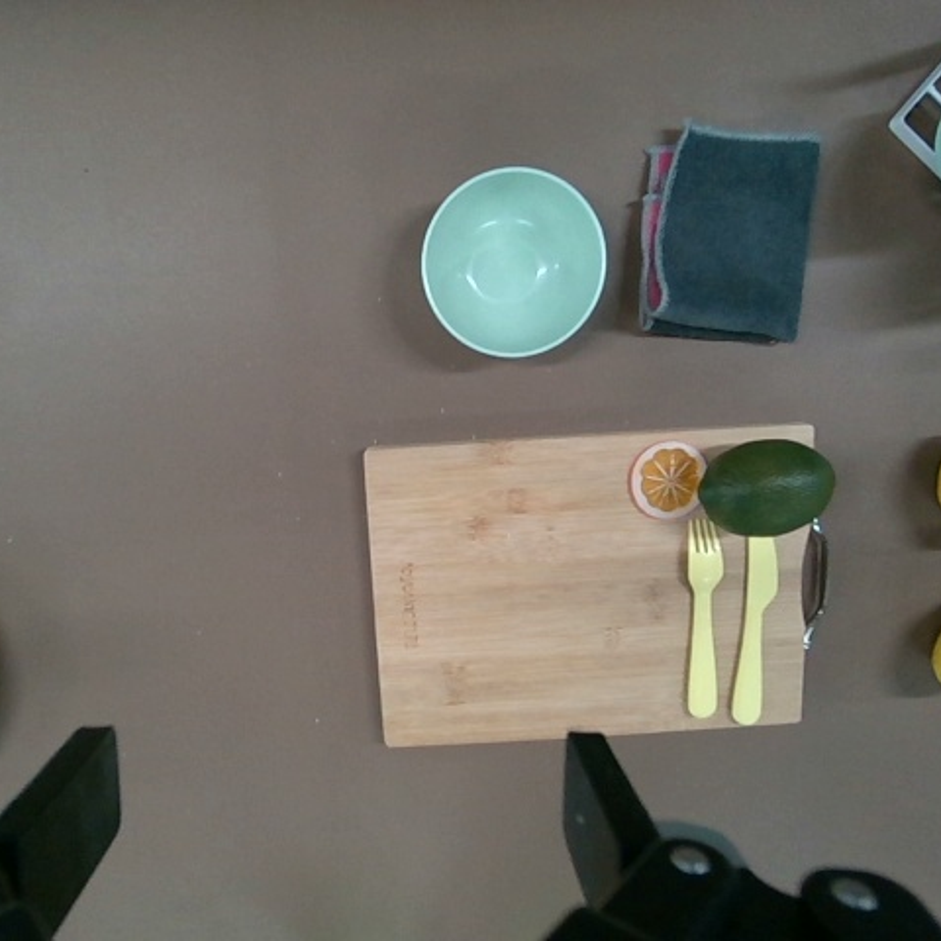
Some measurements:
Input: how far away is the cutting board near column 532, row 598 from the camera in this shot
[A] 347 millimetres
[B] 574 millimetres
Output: [B]
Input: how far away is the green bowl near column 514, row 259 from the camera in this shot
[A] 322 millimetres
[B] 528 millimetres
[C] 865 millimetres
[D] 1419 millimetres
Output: [B]
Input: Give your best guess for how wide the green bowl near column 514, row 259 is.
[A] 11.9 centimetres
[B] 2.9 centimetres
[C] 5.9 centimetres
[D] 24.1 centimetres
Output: [A]
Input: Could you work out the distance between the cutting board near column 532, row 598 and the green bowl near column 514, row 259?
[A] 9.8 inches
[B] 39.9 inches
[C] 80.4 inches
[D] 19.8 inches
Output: [A]
